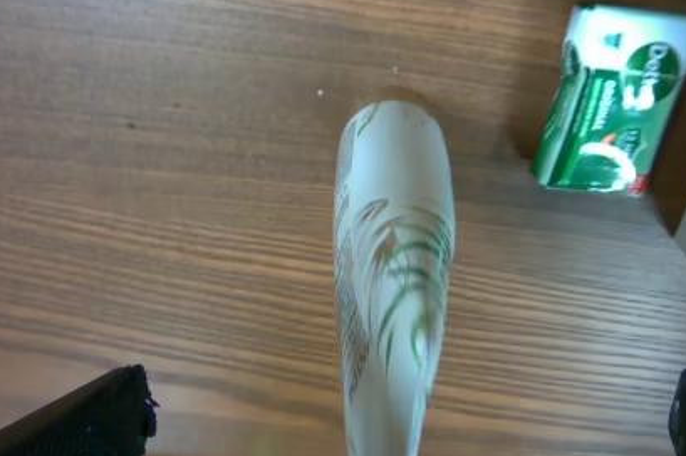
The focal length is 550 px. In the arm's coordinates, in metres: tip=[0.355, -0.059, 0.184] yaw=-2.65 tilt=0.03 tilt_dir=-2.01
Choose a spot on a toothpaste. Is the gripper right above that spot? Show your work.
Toothpaste: pixel (391, 183)
Going straight down, the gripper lands at: (407, 325)
Gap right in the image ≈ -0.004 m
Gap up in the image ≈ 0.012 m
Image right, in the arm's axes = (cos(yaw), sin(yaw)) = (cos(-2.65), sin(-2.65)) = (-0.882, -0.472)
Image up, in the arm's axes = (-sin(yaw), cos(yaw)) = (0.472, -0.882)
Move = gap right × image right + gap up × image up = -0.004 × (-0.882, -0.472) + 0.012 × (0.472, -0.882) = (0.009, -0.009) m
Goal = tip + move = (0.355, -0.059) + (0.009, -0.009) = (0.364, -0.068) m
Distance to move = √(0.009² + (-0.009)²) = 0.013 m
Lined up (within 0.02 m)? 0.013 < 0.02, so yes
